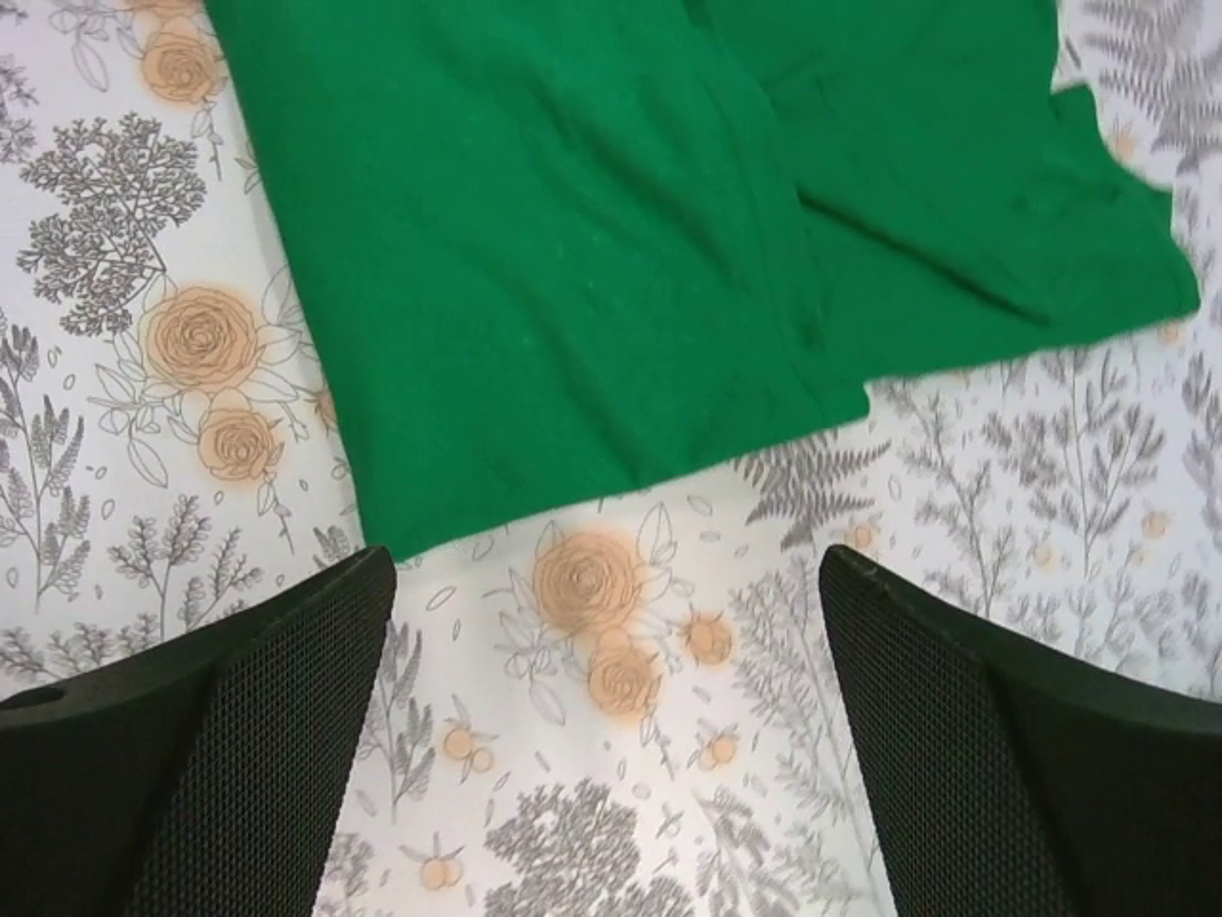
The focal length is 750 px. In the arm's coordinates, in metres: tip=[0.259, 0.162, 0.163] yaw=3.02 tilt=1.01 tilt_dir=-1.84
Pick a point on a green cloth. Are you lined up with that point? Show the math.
Green cloth: at (613, 247)
Where the gripper would land if it went straight down: (523, 560)
Gap right in the picture ≈ 0.031 m
Gap up in the picture ≈ 0.124 m
Picture right, in the arm's axes = (cos(yaw), sin(yaw)) = (cos(3.02), sin(3.02)) = (-0.993, 0.121)
Picture up, in the arm's axes = (-sin(yaw), cos(yaw)) = (-0.121, -0.993)
Move = gap right × picture right + gap up × picture up = 0.031 × (-0.993, 0.121) + 0.124 × (-0.121, -0.993) = (-0.046, -0.119) m
New position = tip + move = (0.259, 0.162) + (-0.046, -0.119) = (0.213, 0.043) m
Length of the move = √((-0.046)² + (-0.119)²) = 0.128 m
Lined up (within 0.02 m)? 0.128 ≥ 0.02, so no
